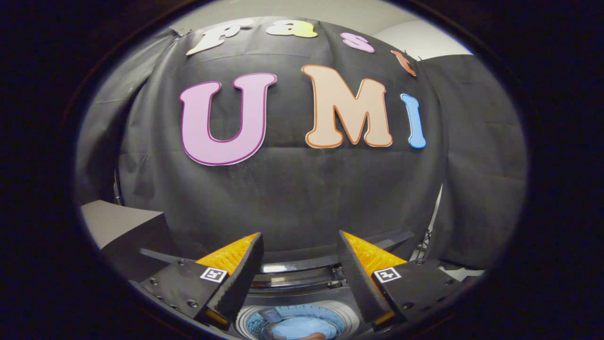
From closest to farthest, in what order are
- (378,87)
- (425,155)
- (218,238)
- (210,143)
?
(210,143) → (218,238) → (378,87) → (425,155)

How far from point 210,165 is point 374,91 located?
600 mm

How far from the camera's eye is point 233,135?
1.191 ft

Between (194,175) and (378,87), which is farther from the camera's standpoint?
(378,87)

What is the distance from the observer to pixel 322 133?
0.399 meters

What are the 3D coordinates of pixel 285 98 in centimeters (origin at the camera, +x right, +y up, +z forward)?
(-5.4, 24.3, 36.9)

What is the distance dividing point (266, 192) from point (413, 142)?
1.986 feet

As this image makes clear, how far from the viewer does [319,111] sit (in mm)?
383

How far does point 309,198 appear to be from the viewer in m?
0.435

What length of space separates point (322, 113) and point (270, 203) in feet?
1.039

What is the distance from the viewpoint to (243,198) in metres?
0.396

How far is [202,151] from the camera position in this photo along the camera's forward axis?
1.153 feet

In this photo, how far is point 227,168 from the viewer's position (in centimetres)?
37.6

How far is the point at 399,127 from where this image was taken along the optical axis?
1.613 feet

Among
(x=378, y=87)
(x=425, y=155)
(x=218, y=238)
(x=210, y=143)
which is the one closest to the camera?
(x=210, y=143)

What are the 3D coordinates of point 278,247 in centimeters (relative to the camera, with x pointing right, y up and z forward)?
(-8.7, -25.8, 43.9)

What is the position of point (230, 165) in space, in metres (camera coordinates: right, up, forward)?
(-0.198, 0.031, 0.376)

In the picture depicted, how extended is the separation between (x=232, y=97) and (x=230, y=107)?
0.038 m

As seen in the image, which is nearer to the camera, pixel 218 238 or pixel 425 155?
pixel 218 238

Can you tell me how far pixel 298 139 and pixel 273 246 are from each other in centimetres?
37.7

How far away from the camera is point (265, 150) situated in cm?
38.5

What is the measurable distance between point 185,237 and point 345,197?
570 millimetres
